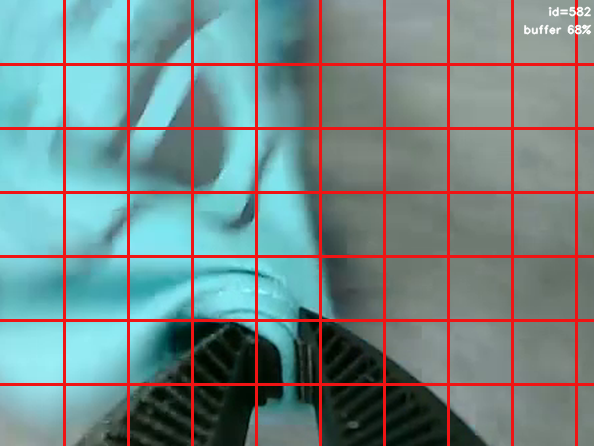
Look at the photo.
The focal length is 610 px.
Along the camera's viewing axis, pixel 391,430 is 0.09 m out.
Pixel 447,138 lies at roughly 0.29 m from the camera.
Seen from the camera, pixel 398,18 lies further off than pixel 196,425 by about 0.21 m.
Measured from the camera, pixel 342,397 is 0.10 m away.
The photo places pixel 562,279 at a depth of 0.28 m.
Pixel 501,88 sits 0.29 m from the camera.
